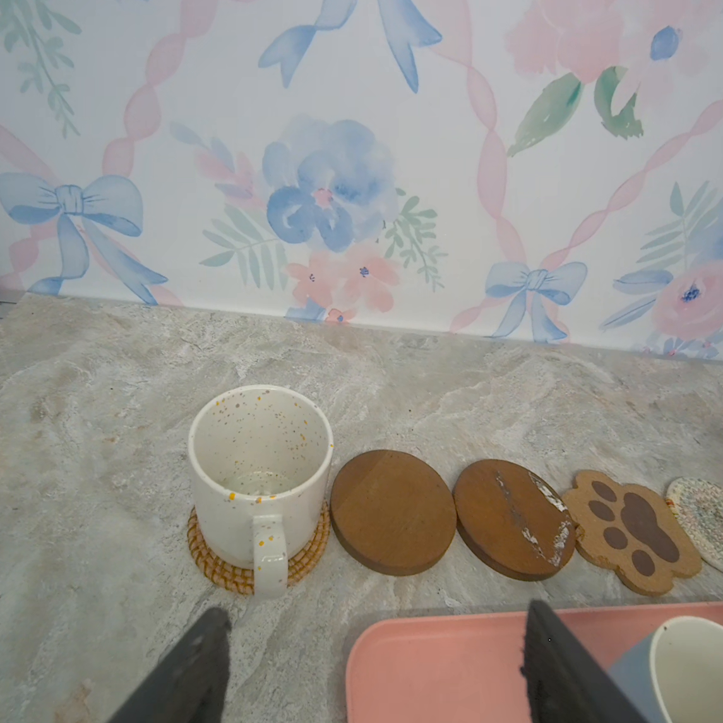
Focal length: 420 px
### What's the horizontal offset of the tan rattan coaster at (225, 573) from the tool tip in this view? Use a full sentence.
Measured left/right from the fingertips, the tan rattan coaster at (225, 573) sits 102 mm to the left.

### What's the horizontal offset of the paw-print coaster at (632, 531) from the tool tip in this view? Use a full sentence.
Measured left/right from the fingertips, the paw-print coaster at (632, 531) sits 241 mm to the right.

### how far forward along the gripper's axis is the paw-print coaster at (632, 531) relative to the finger tips
Use a full sentence.
The gripper's remaining advance to be level with the paw-print coaster at (632, 531) is 228 mm.

